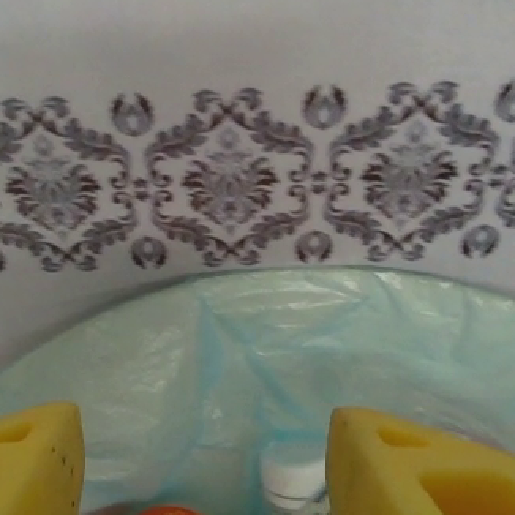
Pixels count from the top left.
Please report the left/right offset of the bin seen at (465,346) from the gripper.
0.091 meters right
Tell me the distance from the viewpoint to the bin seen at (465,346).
0.217 meters
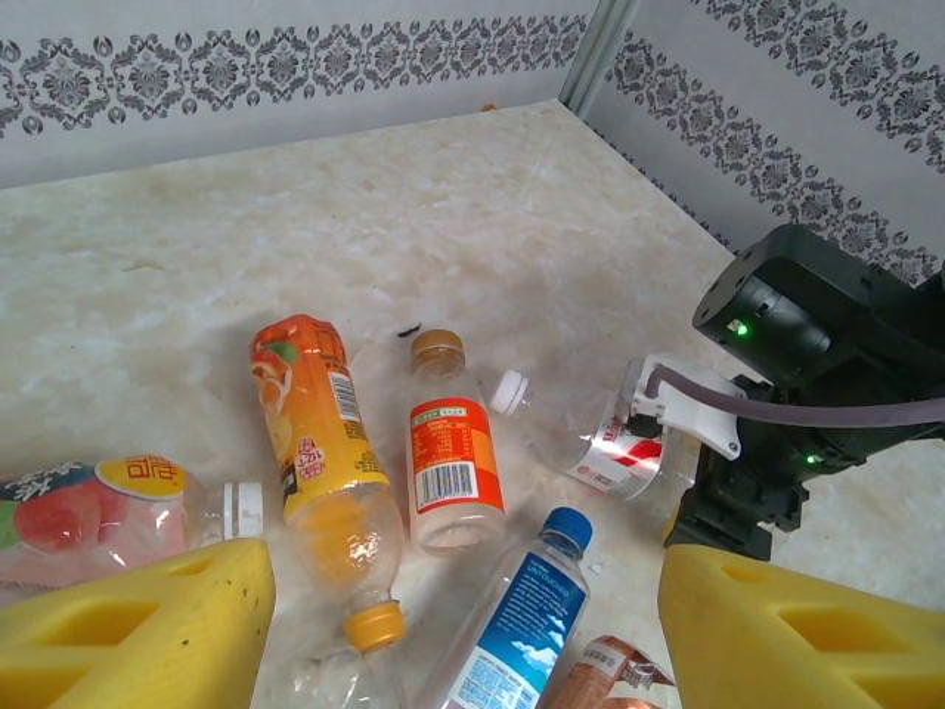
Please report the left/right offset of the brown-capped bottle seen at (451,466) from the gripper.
0.009 meters left
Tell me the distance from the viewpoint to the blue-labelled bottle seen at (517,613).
0.308 meters
